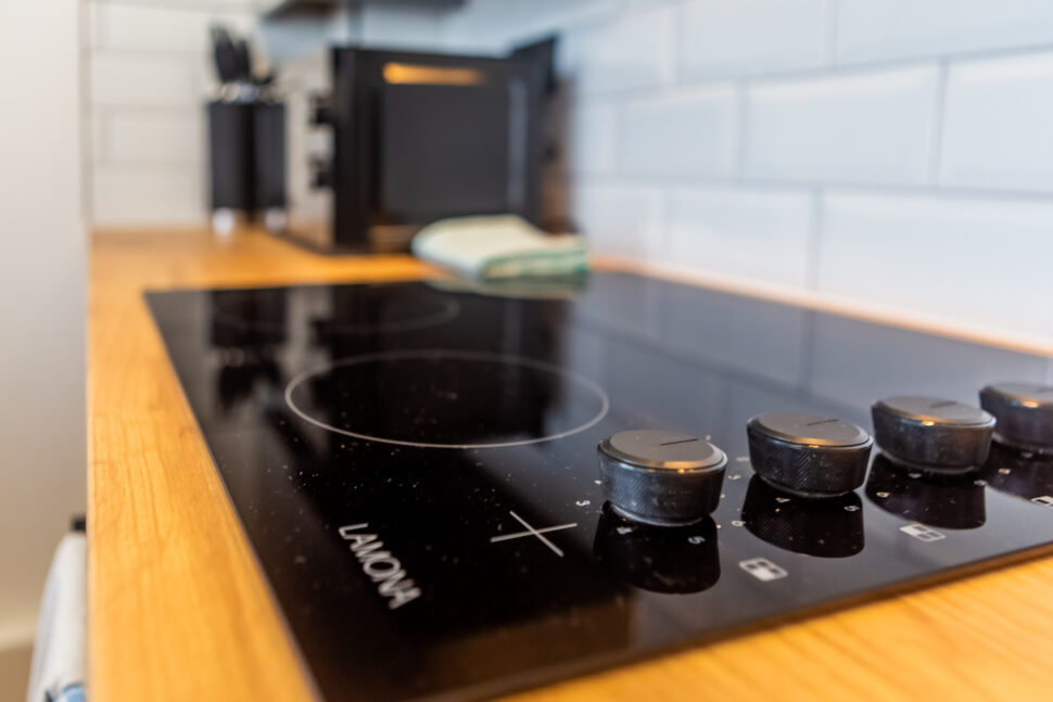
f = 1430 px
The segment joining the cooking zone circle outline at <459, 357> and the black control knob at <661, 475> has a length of 270 mm.
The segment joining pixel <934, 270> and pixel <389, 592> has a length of 510 mm.
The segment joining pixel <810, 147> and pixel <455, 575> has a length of 549 mm.
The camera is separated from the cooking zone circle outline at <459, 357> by 773 mm.
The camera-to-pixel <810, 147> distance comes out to 958 mm.
